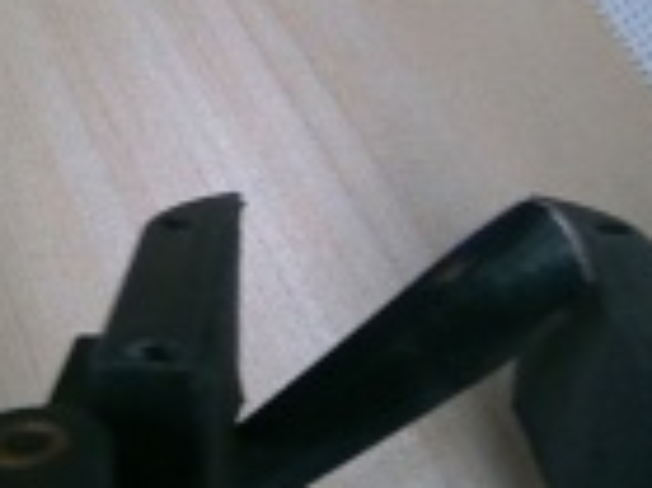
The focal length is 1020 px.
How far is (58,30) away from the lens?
16.8 centimetres

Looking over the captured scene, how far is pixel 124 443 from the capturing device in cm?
7.2

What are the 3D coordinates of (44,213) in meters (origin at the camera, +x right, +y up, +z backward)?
(-0.046, 0.005, -0.164)

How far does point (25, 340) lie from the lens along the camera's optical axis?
16.2 centimetres

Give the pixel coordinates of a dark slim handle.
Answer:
(415, 344)

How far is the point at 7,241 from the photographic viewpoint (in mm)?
165

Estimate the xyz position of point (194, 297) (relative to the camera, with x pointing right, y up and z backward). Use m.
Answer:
(-0.011, -0.004, -0.081)

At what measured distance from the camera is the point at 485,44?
144mm

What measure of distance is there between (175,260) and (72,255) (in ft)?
0.256

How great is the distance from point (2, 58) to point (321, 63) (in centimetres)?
5.8

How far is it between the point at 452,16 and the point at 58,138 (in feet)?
0.218

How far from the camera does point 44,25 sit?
16.9cm

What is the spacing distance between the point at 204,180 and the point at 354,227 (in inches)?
1.00

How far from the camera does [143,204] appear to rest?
15.8 centimetres

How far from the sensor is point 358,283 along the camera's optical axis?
14.5 centimetres
